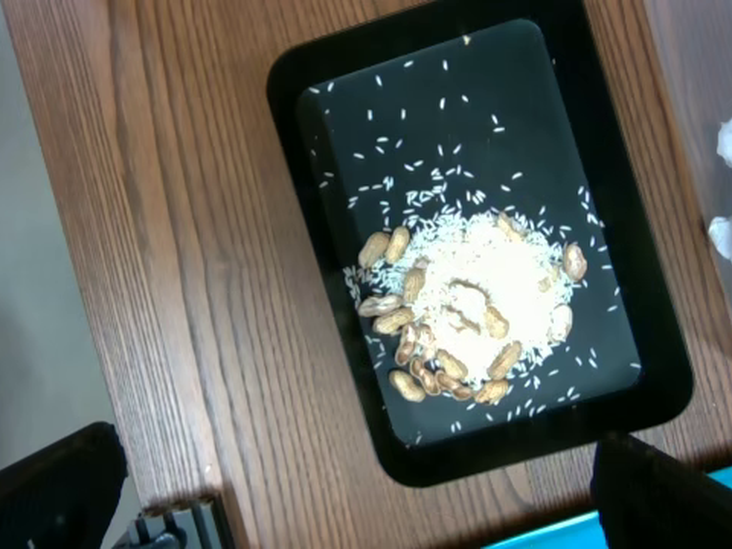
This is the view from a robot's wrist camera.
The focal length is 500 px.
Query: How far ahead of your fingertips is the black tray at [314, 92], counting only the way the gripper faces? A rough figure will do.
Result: Still 27 cm.
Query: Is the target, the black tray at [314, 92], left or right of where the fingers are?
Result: Left for the black tray at [314, 92].
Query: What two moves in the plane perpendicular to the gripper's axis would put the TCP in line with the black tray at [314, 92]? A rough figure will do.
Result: Go 3 cm left and 4 cm up.
